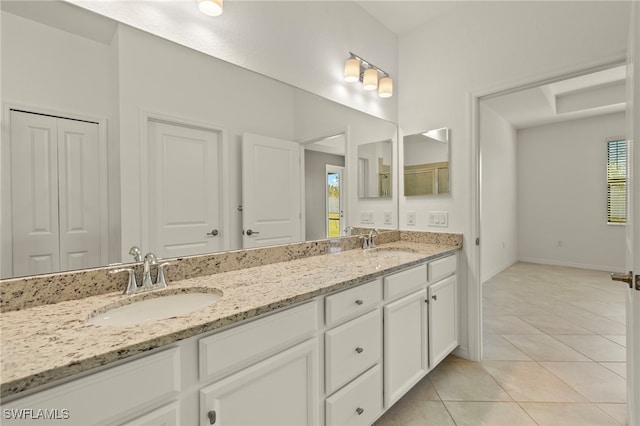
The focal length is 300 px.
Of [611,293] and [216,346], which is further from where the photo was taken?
[611,293]

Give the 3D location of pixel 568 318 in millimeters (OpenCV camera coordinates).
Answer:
(2549, 1082, 3068)

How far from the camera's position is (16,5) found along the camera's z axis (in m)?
0.98

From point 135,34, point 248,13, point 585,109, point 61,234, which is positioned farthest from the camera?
point 585,109

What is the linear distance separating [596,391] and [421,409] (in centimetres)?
115

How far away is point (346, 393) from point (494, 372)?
4.69 ft

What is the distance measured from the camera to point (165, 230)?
1.32 m

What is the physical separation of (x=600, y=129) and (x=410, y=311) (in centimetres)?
590

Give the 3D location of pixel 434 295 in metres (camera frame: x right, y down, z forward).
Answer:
(0.76, 0.54, 1.97)

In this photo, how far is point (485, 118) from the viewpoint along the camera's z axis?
4.68m

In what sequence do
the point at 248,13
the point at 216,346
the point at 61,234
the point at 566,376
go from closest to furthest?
the point at 216,346, the point at 61,234, the point at 248,13, the point at 566,376

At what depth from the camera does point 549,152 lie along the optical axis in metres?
5.70

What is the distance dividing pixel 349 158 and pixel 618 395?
227 centimetres

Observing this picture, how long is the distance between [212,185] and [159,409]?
97 centimetres

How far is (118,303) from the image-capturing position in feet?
3.37

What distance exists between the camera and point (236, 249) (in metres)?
1.57

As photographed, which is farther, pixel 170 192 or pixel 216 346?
pixel 170 192

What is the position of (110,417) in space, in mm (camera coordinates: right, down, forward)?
(-475, 464, 678)

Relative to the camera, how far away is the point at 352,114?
2.34 metres

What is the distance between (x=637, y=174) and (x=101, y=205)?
6.27ft

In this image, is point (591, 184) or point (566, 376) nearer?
point (566, 376)

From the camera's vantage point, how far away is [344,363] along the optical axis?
1.30 metres

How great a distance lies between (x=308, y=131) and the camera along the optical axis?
6.37 feet
